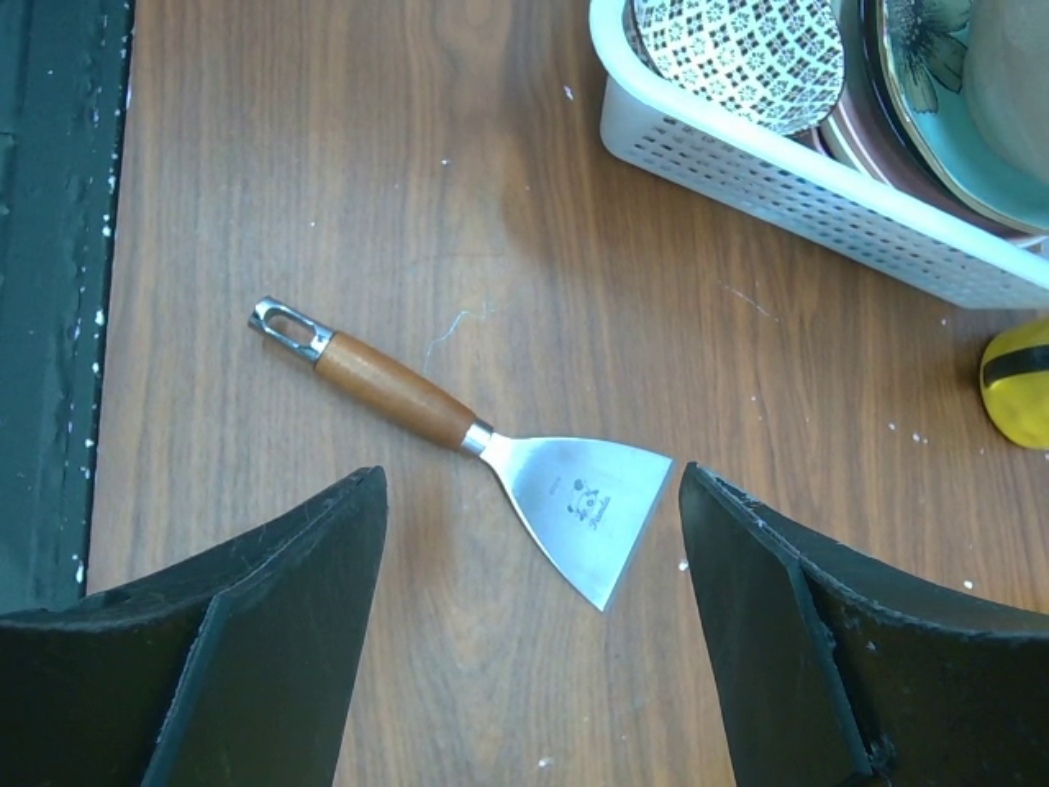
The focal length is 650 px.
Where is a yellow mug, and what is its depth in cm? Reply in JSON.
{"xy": [1013, 368], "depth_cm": 35.6}
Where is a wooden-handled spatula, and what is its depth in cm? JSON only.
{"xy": [584, 495], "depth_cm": 33.7}
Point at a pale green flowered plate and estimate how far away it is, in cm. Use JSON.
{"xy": [923, 33], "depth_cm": 32.9}
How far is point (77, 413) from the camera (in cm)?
28.6
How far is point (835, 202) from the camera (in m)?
0.319
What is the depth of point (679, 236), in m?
0.379
